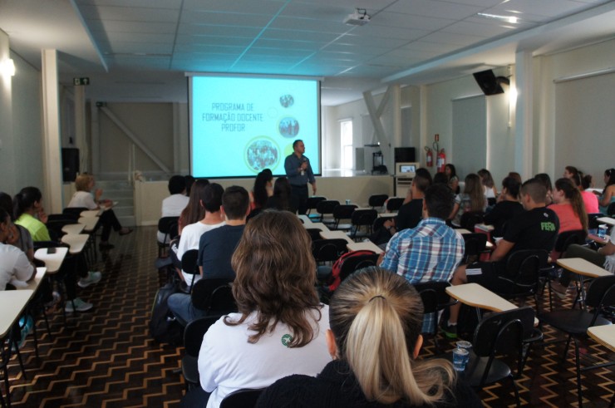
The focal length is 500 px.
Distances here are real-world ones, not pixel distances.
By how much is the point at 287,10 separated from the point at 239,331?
5284 millimetres

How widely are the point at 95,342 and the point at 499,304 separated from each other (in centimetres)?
319

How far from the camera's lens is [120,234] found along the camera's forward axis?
9359 millimetres

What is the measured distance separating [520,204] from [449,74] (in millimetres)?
6361

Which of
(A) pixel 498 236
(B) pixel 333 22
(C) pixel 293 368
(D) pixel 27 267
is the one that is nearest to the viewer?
(C) pixel 293 368

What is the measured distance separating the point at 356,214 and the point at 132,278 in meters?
3.08

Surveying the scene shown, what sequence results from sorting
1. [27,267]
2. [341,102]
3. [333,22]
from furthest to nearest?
1. [341,102]
2. [333,22]
3. [27,267]

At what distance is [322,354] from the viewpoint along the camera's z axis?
1.70 meters

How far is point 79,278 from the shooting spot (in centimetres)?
589

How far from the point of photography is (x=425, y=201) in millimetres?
3457

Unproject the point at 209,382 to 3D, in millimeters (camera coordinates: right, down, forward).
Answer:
(-341, 623, 1733)

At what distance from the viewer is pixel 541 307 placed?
4.84 m

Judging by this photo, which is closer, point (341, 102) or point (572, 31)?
point (572, 31)

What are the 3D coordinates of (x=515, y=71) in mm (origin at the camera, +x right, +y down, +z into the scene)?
(3673, -2332, 8766)

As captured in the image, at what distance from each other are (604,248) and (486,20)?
12.4 feet

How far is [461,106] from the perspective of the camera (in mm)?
11852

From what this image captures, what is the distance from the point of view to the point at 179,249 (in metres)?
3.81

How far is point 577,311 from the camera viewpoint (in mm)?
3570

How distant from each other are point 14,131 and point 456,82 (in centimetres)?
931

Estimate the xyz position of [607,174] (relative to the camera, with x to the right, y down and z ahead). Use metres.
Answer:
(4.31, -0.42, 7.12)

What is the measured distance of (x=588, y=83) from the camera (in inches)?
328

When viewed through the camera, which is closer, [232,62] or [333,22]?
[333,22]

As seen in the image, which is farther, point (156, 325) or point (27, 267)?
point (156, 325)
